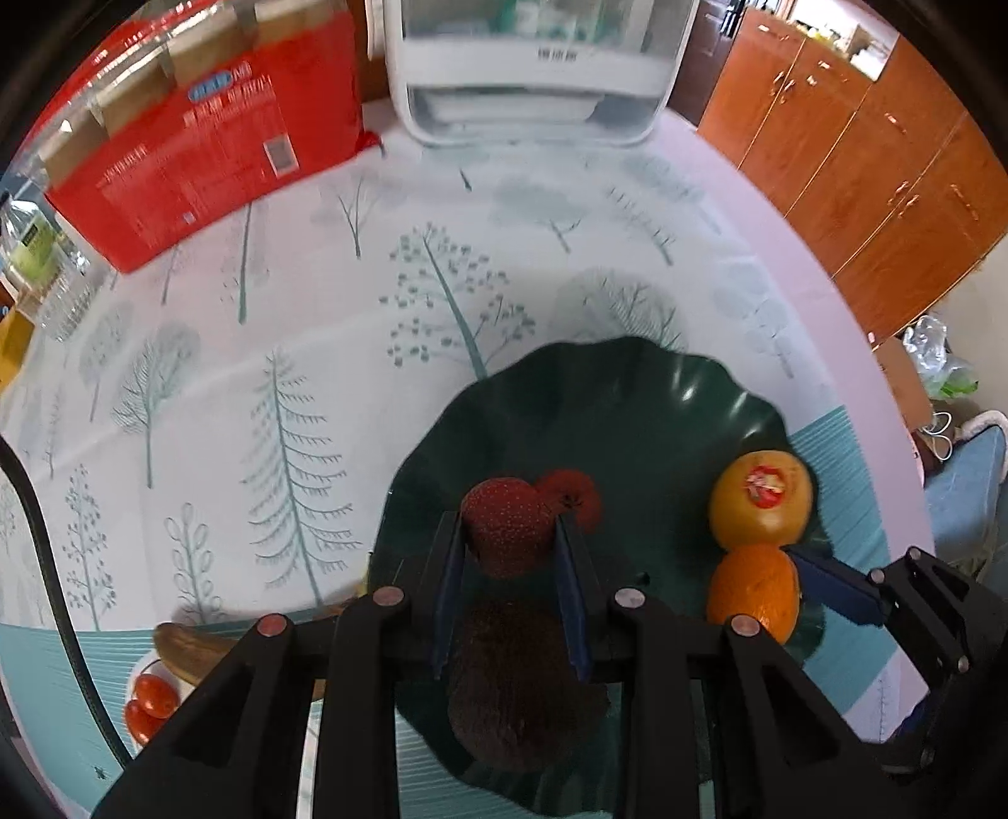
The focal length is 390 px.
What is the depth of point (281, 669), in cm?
5.4
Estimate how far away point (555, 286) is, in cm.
22.8
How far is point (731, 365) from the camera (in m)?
0.220
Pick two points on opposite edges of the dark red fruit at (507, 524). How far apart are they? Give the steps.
True size ≈ 3.2 cm
Edges: (483, 481), (532, 568)
Size in pixels = sqrt((532 - 483)^2 + (568 - 481)^2) = 100 px
